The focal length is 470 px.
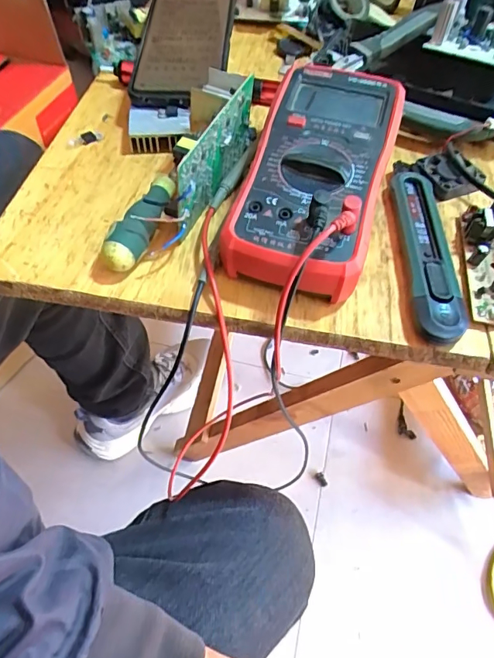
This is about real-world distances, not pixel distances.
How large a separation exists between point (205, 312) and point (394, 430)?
63.9 cm

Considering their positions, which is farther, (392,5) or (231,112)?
(392,5)

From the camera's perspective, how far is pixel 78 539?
276 mm

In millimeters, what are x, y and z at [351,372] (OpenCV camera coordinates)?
(112, 47, 505)

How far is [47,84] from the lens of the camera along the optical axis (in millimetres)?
959

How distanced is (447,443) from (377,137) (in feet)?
1.467

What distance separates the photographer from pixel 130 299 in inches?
11.70

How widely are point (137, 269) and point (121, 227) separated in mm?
28

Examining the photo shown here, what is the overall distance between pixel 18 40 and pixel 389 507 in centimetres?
107.3

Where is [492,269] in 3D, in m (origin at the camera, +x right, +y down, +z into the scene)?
(0.163, -0.040, 0.317)

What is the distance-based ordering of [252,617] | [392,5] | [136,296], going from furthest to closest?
[392,5] → [252,617] → [136,296]

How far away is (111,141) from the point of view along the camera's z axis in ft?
1.250

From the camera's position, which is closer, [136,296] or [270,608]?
[136,296]

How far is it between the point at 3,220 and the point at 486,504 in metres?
0.788

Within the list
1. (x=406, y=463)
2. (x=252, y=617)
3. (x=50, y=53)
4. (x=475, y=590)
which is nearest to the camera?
(x=252, y=617)

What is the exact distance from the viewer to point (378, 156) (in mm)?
311

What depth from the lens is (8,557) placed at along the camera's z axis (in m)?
0.234

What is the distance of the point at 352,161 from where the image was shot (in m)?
0.310

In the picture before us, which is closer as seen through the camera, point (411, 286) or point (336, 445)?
point (411, 286)

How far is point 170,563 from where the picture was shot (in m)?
0.347

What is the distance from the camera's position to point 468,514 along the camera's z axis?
75.6 cm

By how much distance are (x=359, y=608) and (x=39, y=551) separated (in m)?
0.575

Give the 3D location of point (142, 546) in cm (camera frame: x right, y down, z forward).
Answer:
(-8.1, 16.7, 36.5)
